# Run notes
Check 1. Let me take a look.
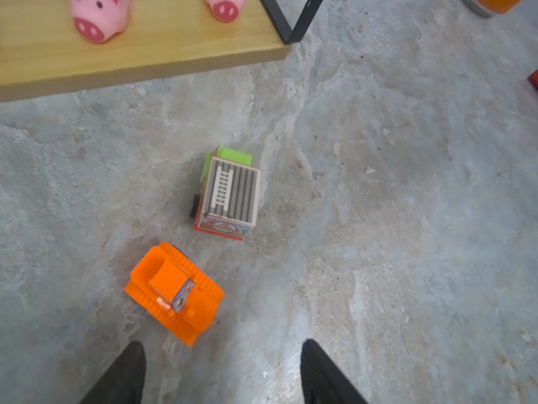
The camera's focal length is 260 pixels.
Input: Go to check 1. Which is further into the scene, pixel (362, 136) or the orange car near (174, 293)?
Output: pixel (362, 136)
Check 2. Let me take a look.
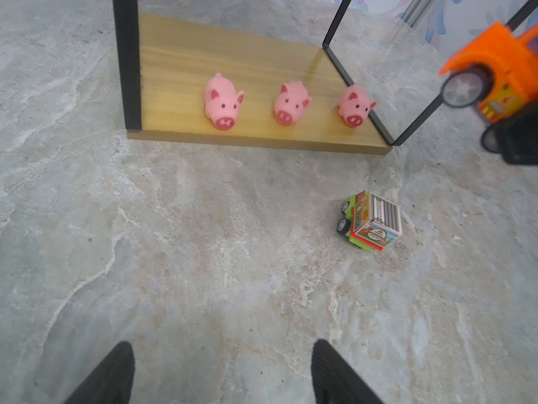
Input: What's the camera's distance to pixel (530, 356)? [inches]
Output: 9.7 inches
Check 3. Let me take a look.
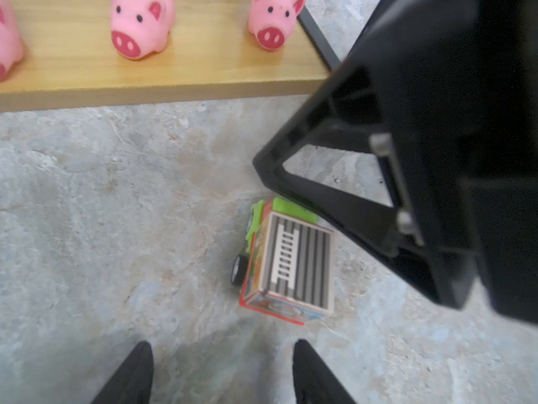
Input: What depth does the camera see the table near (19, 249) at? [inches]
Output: 3.6 inches
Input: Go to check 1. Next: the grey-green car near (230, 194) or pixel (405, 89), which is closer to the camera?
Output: the grey-green car near (230, 194)
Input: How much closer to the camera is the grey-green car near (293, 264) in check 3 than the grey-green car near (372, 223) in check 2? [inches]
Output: 4.6 inches
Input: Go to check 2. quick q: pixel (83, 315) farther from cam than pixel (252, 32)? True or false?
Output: false
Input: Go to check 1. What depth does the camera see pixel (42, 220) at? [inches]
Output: 4.5 inches
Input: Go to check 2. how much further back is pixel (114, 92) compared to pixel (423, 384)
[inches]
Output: 1.3 inches
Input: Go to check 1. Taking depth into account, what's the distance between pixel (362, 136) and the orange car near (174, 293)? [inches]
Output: 7.3 inches
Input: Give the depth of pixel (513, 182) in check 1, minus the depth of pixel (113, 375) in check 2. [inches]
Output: 8.2 inches
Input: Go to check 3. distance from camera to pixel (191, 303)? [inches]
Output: 4.2 inches
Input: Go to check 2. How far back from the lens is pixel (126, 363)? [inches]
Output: 3.1 inches
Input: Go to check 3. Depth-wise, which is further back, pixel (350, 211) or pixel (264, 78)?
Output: pixel (264, 78)
